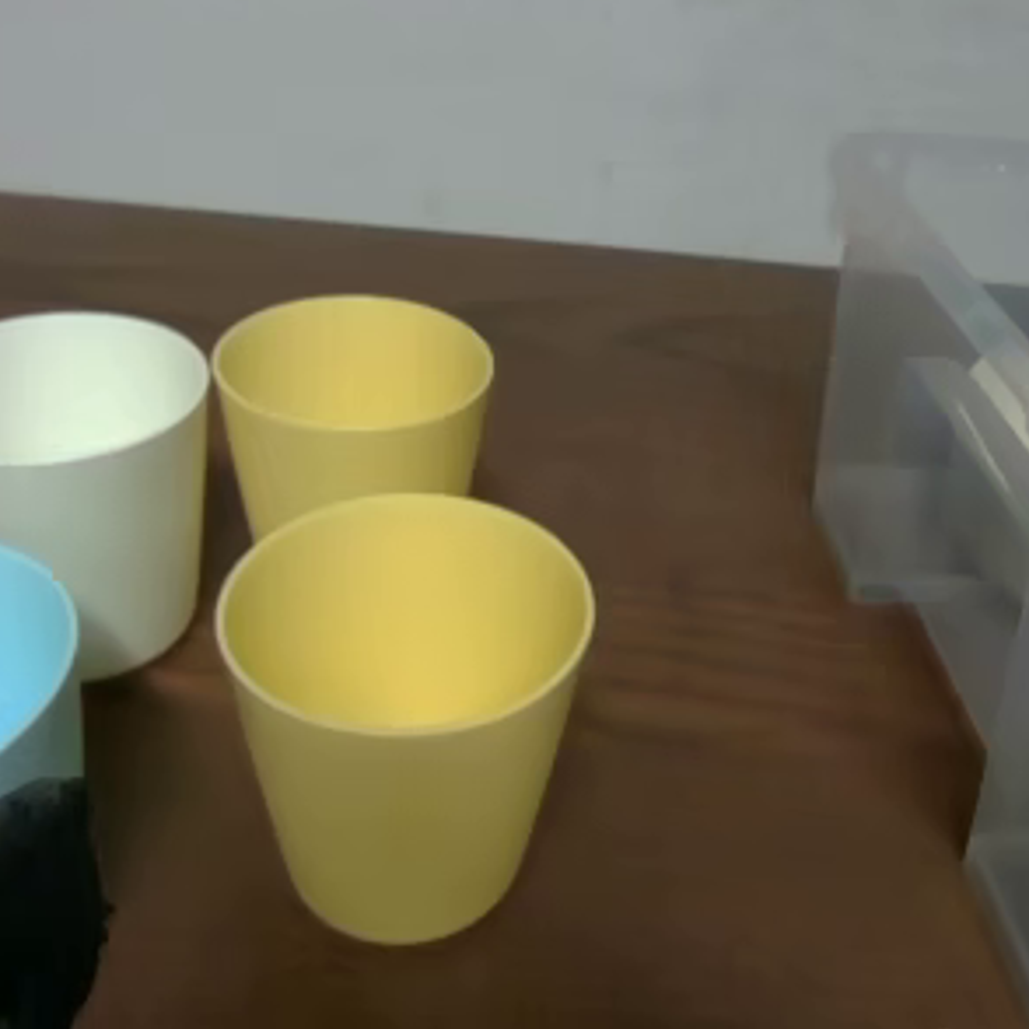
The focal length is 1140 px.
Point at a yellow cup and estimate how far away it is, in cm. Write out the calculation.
Location: (407, 607)
Edge pixels: (370, 499), (490, 909)
Apparent size = sqrt((490 - 370)**2 + (909 - 499)**2) = 427 px
Physical size ~ 9.9 cm
Distance from the camera = focal length * physical size / apparent size = 1140 * 9.9 / 427 = 26.4 cm
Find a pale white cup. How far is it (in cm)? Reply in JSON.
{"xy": [47, 407], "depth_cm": 32.5}
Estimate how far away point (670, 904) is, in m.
0.278
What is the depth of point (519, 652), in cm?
26.3
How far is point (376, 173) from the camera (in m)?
0.584
